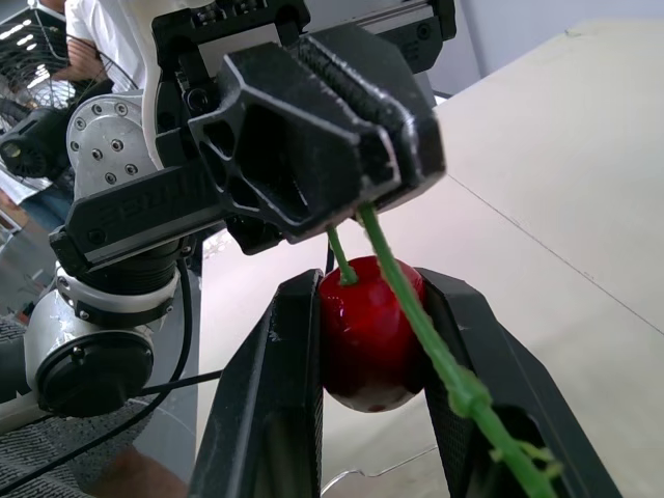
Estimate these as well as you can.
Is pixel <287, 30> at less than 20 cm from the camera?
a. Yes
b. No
a
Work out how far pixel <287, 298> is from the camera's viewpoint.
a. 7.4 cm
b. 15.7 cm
a
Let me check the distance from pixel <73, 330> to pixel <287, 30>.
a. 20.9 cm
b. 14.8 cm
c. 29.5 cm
a
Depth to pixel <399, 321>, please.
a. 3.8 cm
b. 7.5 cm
b
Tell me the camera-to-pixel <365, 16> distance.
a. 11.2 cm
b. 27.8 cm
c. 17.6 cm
a
